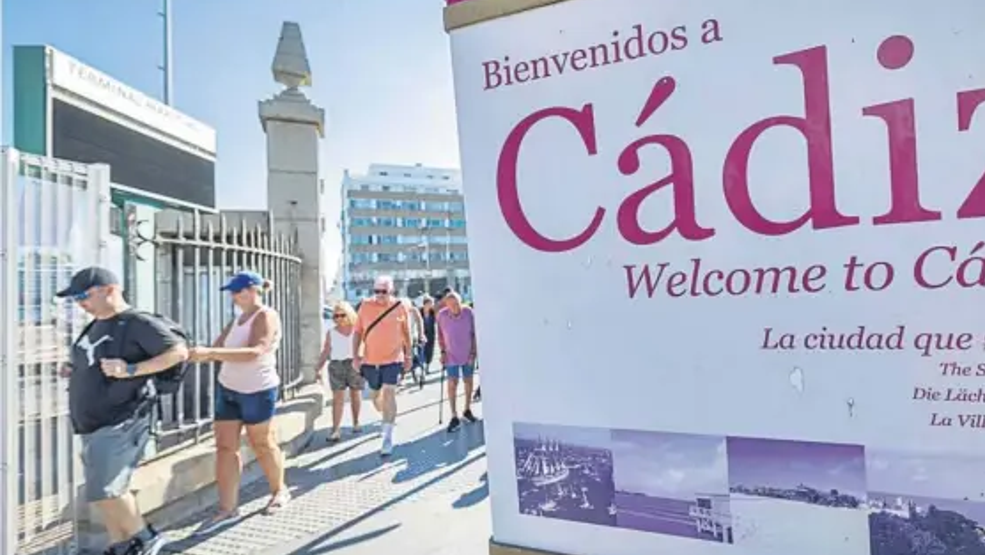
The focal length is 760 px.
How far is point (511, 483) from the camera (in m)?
2.43
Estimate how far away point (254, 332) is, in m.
4.71
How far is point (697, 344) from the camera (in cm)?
216.5
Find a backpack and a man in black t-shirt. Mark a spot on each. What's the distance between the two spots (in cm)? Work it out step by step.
Backpack: pixel (162, 376), depth ≈ 412.3 cm
Man in black t-shirt: pixel (117, 414), depth ≈ 393.2 cm
Offset in the image plane ≈ 21.5 cm
Depth offset = 412.3 − 393.2 = 19.1 cm
Total distance = √(offset in the image plane² + depth offset²) = √(21.5² + 19.1²) = 28.8 cm
